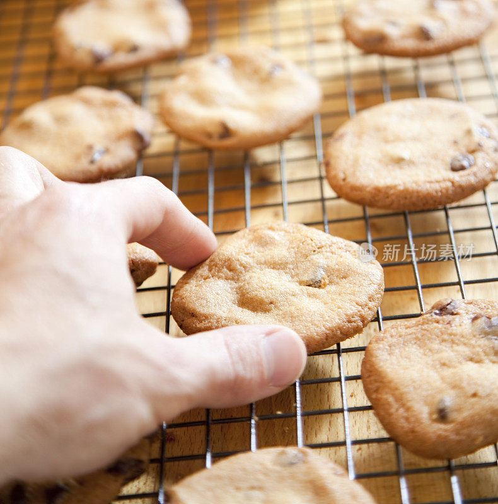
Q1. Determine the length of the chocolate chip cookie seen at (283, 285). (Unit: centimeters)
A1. ~7.2 centimeters

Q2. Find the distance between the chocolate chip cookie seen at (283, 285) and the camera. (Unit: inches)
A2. ~12.7 inches

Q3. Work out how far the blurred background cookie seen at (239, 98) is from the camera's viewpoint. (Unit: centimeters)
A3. ~41.5 centimeters

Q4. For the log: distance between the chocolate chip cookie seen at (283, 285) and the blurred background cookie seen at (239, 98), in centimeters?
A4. ~12.2 centimeters

